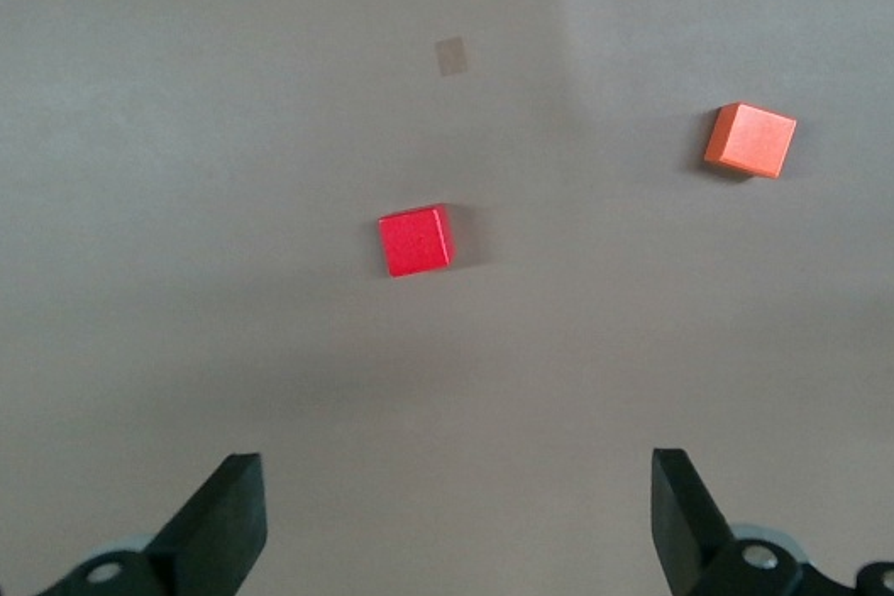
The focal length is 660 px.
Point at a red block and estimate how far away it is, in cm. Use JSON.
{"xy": [417, 237], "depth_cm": 53.5}
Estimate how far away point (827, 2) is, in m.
0.556
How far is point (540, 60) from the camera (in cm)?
56.4
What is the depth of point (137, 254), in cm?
58.6
